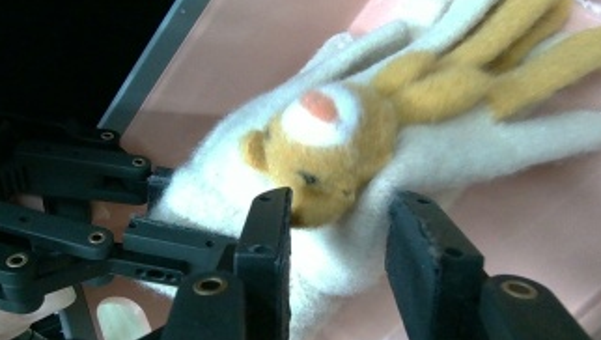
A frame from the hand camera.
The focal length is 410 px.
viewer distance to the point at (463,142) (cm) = 13.7
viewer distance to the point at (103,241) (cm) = 12.9
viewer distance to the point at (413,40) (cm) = 17.9
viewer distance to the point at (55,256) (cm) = 12.5
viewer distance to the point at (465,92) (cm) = 13.7
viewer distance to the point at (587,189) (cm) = 14.8
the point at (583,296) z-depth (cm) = 14.0
